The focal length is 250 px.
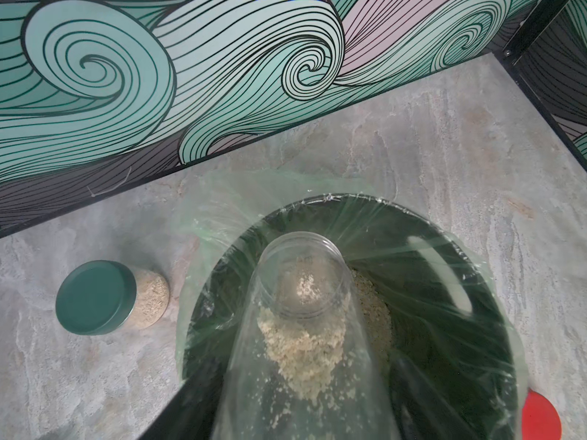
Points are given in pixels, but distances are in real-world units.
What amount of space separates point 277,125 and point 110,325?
15.72 inches

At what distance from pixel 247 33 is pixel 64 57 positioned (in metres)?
0.213

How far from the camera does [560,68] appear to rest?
467 millimetres

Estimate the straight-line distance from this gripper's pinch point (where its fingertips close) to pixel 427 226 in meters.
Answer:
0.126

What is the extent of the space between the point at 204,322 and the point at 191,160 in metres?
0.404

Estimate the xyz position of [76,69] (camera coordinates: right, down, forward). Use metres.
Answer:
(-0.261, -0.170, 0.312)

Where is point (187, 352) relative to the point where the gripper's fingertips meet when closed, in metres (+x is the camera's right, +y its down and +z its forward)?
(-0.067, 0.022, 0.055)

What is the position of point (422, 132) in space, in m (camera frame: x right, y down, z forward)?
(0.248, -0.156, 0.464)

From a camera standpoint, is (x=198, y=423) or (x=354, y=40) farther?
(x=354, y=40)

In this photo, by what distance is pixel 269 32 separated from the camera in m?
0.350

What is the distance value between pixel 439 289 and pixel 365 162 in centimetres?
30.9

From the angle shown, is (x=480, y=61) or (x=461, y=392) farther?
(x=480, y=61)

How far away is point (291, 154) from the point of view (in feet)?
1.533

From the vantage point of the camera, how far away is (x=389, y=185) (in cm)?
43.8

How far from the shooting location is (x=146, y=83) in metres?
0.354

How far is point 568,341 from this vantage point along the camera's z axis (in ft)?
1.142

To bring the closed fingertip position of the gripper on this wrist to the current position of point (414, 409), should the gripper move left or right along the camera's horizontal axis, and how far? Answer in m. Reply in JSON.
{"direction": "right", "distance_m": 0.031}

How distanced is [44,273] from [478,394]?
1.983 feet

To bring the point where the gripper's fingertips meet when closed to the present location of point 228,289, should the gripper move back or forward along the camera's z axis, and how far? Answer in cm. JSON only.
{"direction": "forward", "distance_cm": 8.5}

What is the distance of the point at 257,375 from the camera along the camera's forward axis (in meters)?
0.080

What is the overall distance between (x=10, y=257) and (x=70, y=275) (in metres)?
0.254

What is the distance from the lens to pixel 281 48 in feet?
1.225

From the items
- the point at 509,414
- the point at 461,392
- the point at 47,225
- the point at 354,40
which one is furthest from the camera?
the point at 47,225

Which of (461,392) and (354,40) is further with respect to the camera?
(354,40)

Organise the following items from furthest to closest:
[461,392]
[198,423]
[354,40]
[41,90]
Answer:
[354,40] > [41,90] > [461,392] > [198,423]

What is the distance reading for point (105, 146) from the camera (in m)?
0.415

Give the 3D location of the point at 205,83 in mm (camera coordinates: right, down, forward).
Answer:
(-132, -193, 382)
